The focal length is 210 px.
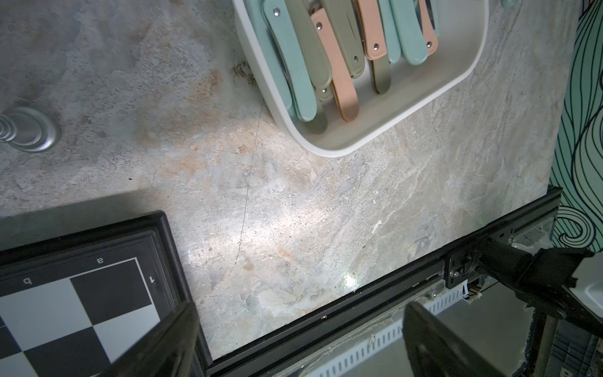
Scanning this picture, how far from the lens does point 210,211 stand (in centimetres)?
21.1

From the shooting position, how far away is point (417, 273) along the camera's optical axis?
359mm

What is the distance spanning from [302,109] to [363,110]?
0.263ft

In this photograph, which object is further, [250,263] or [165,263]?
[250,263]

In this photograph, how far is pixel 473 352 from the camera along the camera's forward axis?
0.216ft

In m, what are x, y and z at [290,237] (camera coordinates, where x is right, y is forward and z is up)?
(-0.008, 0.253, -0.051)

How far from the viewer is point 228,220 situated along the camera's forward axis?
220mm

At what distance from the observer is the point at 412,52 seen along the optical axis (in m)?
0.24

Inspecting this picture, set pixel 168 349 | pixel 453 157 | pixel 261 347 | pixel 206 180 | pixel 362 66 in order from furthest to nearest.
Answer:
pixel 453 157, pixel 261 347, pixel 362 66, pixel 206 180, pixel 168 349

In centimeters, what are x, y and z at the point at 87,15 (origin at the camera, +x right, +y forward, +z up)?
(-15.1, 15.2, 11.9)

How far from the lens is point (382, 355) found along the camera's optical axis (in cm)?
36.6

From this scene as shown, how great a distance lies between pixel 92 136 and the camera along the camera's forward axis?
166mm

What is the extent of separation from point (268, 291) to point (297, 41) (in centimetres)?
25.0

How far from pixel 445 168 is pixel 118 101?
414 mm

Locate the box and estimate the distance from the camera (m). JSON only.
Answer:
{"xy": [358, 143], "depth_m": 0.184}

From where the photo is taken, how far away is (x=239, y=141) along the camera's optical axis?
0.21 metres

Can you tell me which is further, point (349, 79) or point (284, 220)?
point (284, 220)

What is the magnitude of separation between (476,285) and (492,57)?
1.285 feet
